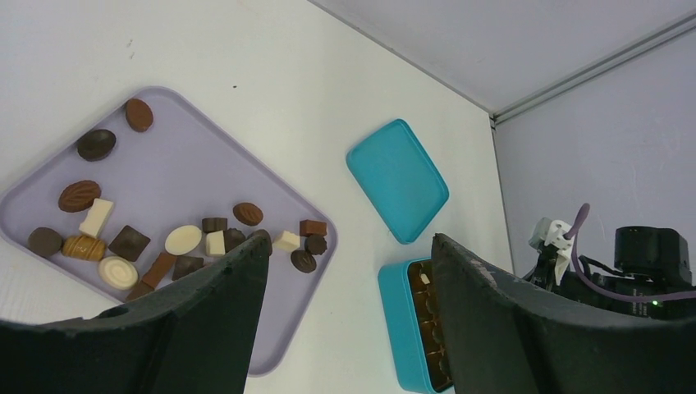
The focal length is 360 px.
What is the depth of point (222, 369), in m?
0.10
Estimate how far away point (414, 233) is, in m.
0.61
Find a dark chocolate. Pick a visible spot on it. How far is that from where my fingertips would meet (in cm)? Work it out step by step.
Where the fingertips would meet: pixel (348, 242), depth ≈ 14.9 cm
Dark chocolate: pixel (98, 141), depth ≈ 34.5 cm
Ahead = object depth - fingertip depth = 34.5 - 14.9 = 19.6 cm
Right of the fingertips ≈ -24.9 cm
Down from the fingertips ≈ -7.4 cm
Distance = √(ahead² + right² + down²) = √(19.6² + (-24.9)² + (-7.4)²) = 32.5 cm
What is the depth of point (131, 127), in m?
0.38
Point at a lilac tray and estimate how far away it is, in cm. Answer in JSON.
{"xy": [177, 172], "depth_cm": 40.0}
